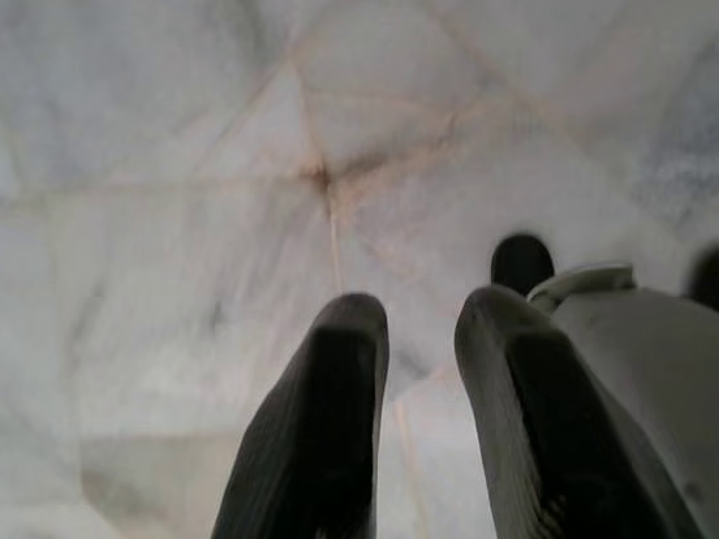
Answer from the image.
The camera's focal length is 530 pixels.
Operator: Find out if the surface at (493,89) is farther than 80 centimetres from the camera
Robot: no
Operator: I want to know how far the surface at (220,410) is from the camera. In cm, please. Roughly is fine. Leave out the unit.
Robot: 71
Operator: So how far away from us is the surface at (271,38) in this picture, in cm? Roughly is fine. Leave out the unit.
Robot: 64
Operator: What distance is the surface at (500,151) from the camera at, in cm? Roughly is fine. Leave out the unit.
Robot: 61
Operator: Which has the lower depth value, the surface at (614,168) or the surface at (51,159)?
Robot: surface at (614,168)
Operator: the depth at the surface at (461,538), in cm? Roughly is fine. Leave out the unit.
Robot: 66
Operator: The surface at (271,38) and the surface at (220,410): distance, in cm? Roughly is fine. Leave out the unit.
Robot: 48
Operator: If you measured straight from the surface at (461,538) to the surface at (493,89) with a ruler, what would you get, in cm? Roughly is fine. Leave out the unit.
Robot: 55
